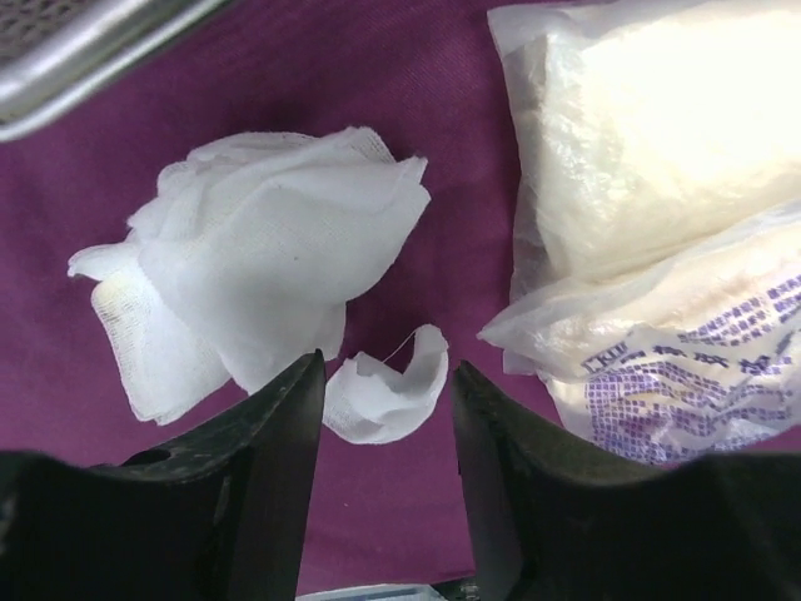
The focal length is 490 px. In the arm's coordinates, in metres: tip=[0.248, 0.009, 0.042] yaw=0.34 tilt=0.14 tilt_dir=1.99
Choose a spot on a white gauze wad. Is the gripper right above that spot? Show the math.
White gauze wad: at (265, 231)
Spot straight below the gripper: (387, 311)
Error right in the picture ~ -0.027 m
Error up in the picture ~ 0.051 m
Picture right, in the arm's axes = (cos(yaw), sin(yaw)) = (cos(0.34), sin(0.34)) = (0.943, 0.333)
Picture up, in the arm's axes = (-sin(yaw), cos(yaw)) = (-0.333, 0.943)
Move = error right * picture right + error up * picture up = -0.027 * (0.943, 0.333) + 0.051 * (-0.333, 0.943) = (-0.042, 0.039) m
Target = tip + move = (0.248, 0.009) + (-0.042, 0.039) = (0.206, 0.048) m
Distance to move = sqrt((-0.042)**2 + 0.039**2) = 0.057 m
Lined up (within 0.02 m)? 0.057 >= 0.02, so no
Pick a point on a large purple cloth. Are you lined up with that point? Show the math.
Large purple cloth: at (407, 69)
Spot straight below the gripper: (387, 311)
Error right in the picture ~ 0.005 m
Error up in the picture ~ 0.078 m
Picture right, in the arm's axes = (cos(yaw), sin(yaw)) = (cos(0.34), sin(0.34)) = (0.943, 0.333)
Picture up, in the arm's axes = (-sin(yaw), cos(yaw)) = (-0.333, 0.943)
Move = error right * picture right + error up * picture up = 0.005 * (0.943, 0.333) + 0.078 * (-0.333, 0.943) = (-0.021, 0.075) m
Target = tip + move = (0.248, 0.009) + (-0.021, 0.075) = (0.227, 0.084) m
Distance to move = sqrt((-0.021)**2 + 0.075**2) = 0.078 m
Lined up (within 0.02 m)? 0.078 >= 0.02, so no
